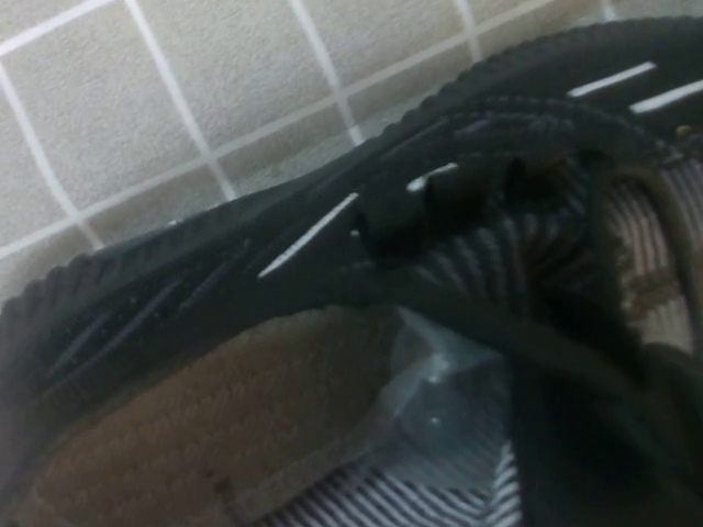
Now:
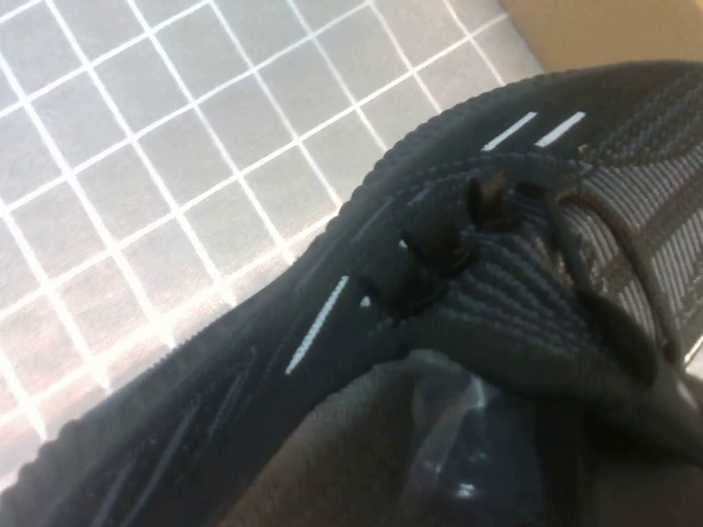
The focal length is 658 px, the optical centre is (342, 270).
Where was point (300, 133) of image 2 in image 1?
out of view
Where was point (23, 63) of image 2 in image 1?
out of view
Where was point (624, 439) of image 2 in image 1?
on the gripper
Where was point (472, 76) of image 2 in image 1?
out of view
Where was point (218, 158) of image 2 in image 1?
out of view
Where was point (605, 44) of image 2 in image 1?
out of view
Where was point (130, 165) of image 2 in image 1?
out of view
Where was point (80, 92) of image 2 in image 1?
out of view
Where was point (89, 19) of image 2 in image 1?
out of view
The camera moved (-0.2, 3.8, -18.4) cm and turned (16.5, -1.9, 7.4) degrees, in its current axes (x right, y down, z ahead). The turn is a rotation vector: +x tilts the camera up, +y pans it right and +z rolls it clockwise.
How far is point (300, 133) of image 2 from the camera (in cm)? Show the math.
Match in image 1: out of view, so can't triangulate
Estimated depth ~ 37.9 cm
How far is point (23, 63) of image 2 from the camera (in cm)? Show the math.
Match in image 1: out of view, so can't triangulate
Estimated depth ~ 37.6 cm
